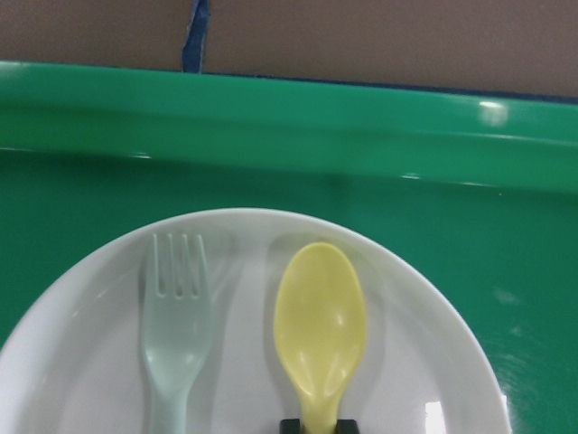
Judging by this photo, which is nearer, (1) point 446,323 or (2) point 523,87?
(1) point 446,323

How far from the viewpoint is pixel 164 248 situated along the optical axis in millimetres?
156

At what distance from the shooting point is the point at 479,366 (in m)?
0.149

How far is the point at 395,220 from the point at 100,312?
4.71 inches

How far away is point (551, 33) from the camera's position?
174 millimetres

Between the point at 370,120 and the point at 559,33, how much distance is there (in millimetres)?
104

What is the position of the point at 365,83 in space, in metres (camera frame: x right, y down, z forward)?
(0.031, -0.055, 0.172)

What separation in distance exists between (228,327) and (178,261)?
3.2cm

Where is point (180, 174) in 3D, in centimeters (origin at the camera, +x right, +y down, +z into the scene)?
(-4.4, -1.8, 16.8)

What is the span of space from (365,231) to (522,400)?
0.300 feet

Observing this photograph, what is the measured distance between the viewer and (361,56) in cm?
17.3

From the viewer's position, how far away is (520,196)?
0.552 feet

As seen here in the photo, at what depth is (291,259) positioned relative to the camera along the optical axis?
0.524 ft

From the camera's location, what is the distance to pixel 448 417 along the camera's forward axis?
6.18 inches

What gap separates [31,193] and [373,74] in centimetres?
14.7

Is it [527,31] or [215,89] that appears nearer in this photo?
[215,89]

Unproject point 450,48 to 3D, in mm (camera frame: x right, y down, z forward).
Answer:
(67, -70, 173)

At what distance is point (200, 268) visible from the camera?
15.7 cm

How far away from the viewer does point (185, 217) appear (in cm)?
15.3

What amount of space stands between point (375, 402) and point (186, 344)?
0.245 ft

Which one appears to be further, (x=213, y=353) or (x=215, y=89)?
(x=213, y=353)
